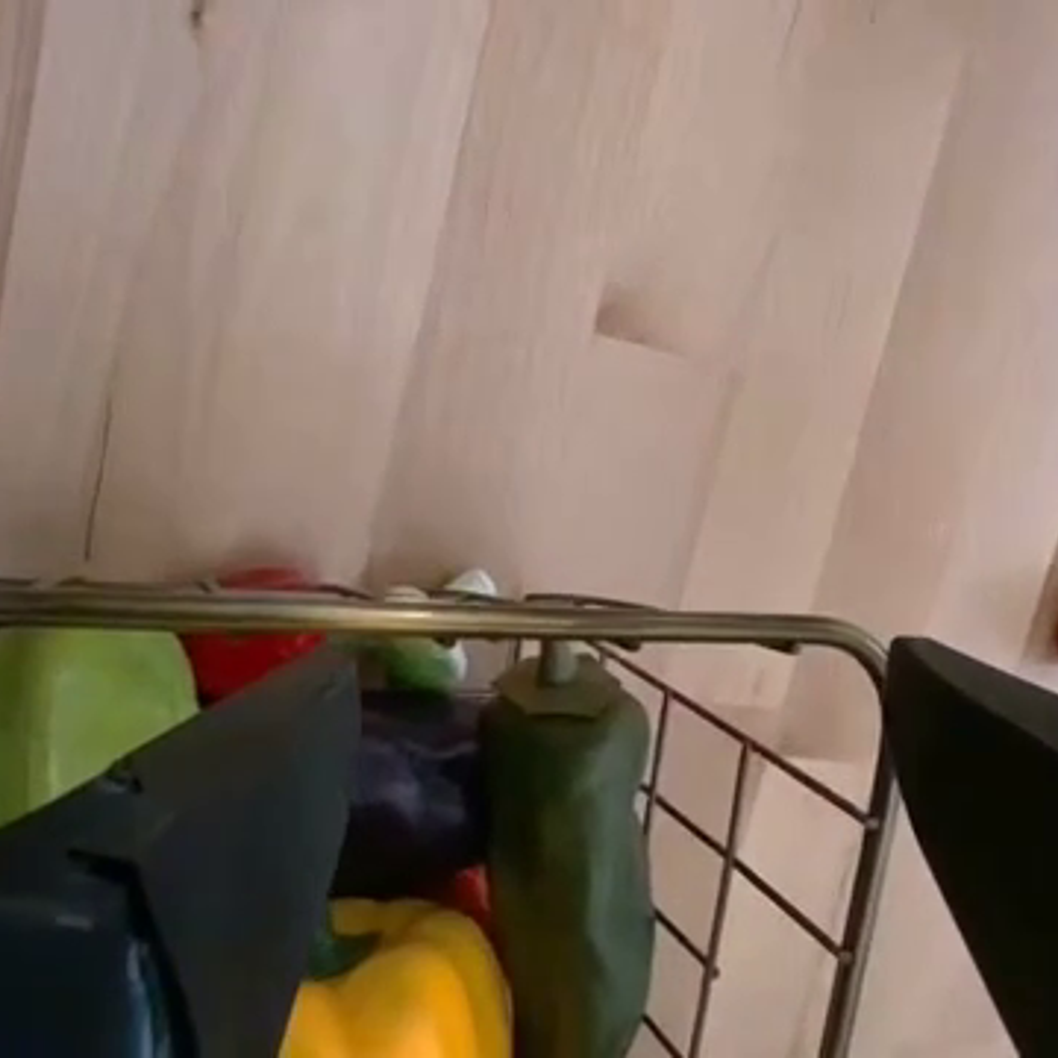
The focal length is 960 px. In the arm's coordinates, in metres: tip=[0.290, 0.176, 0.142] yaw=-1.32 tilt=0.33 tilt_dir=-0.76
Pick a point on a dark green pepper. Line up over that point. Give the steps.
Dark green pepper: pixel (562, 724)
Going straight down, the gripper lands at: (545, 626)
Error right in the image ≈ 0.020 m
Error up in the image ≈ -0.036 m
Image right, in the arm's axes = (cos(yaw), sin(yaw)) = (cos(-1.32), sin(-1.32)) = (0.248, -0.969)
Image up, in the arm's axes = (-sin(yaw), cos(yaw)) = (0.969, 0.248)
Move = error right * image right + error up * image up = 0.020 * (0.248, -0.969) + (-0.036) * (0.969, 0.248) = (-0.030, -0.028) m
New position = tip + move = (0.290, 0.176) + (-0.030, -0.028) = (0.260, 0.148) m
Distance to move = sqrt((-0.030)^2 + (-0.028)^2) = 0.041 m
Lined up before the move (within 0.02 m)? 0.041 >= 0.02, so no
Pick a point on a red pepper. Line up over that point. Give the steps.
Red pepper: pixel (236, 659)
Going straight down, the gripper lands at: (545, 626)
Error right in the image ≈ -0.044 m
Error up in the image ≈ -0.033 m
Image right, in the arm's axes = (cos(yaw), sin(yaw)) = (cos(-1.32), sin(-1.32)) = (0.248, -0.969)
Image up, in the arm's axes = (-sin(yaw), cos(yaw)) = (0.969, 0.248)
Move = error right * image right + error up * image up = -0.044 * (0.248, -0.969) + (-0.033) * (0.969, 0.248) = (-0.043, 0.034) m
New position = tip + move = (0.290, 0.176) + (-0.043, 0.034) = (0.247, 0.210) m
Distance to move = sqrt((-0.043)^2 + 0.034^2) = 0.055 m
Lined up before the move (within 0.02 m)? 0.055 >= 0.02, so no
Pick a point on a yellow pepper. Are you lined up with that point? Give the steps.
Yellow pepper: pixel (404, 985)
Going straight down, the gripper lands at: (545, 626)
Error right in the image ≈ -0.015 m
Error up in the image ≈ -0.087 m
Image right, in the arm's axes = (cos(yaw), sin(yaw)) = (cos(-1.32), sin(-1.32)) = (0.248, -0.969)
Image up, in the arm's axes = (-sin(yaw), cos(yaw)) = (0.969, 0.248)
Move = error right * image right + error up * image up = -0.015 * (0.248, -0.969) + (-0.087) * (0.969, 0.248) = (-0.088, -0.007) m
New position = tip + move = (0.290, 0.176) + (-0.088, -0.007) = (0.202, 0.169) m
Distance to move = sqrt((-0.088)^2 + (-0.007)^2) = 0.088 m
Lined up (within 0.02 m)? 0.088 >= 0.02, so no
